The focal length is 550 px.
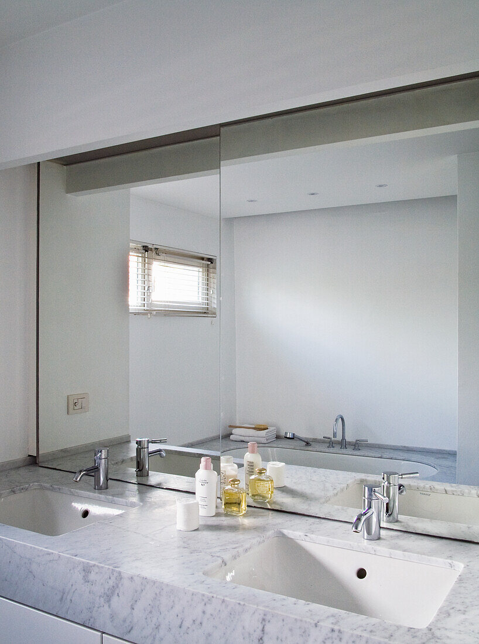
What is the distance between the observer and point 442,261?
1489 millimetres

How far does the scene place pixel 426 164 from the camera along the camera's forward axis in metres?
1.50

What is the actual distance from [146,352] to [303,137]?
983 mm

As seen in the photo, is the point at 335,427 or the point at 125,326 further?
the point at 125,326

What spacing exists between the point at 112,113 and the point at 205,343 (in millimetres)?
845

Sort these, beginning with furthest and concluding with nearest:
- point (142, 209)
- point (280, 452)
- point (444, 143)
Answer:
point (142, 209) > point (280, 452) > point (444, 143)

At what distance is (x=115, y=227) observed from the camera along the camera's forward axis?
2.24 m

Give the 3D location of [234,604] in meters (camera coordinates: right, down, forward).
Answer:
(-0.01, 0.58, 1.13)

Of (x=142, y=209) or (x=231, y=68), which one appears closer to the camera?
(x=231, y=68)

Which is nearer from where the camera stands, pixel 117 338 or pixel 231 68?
pixel 231 68

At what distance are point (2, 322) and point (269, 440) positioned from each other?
128 centimetres

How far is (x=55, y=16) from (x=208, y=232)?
35.0 inches

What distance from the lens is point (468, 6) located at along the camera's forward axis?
125cm

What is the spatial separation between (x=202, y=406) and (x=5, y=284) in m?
1.04

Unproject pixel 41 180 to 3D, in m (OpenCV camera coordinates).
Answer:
(-0.88, -0.63, 2.44)

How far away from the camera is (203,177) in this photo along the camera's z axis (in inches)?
79.0

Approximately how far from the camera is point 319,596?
1.42 m

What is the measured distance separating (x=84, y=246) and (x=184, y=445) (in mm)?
1006

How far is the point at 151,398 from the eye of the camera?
7.02 ft

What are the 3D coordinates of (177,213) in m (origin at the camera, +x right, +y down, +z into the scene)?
(-0.23, -0.41, 2.05)

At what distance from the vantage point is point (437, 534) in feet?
4.78

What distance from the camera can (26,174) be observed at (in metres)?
2.44

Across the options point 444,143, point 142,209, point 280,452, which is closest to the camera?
point 444,143
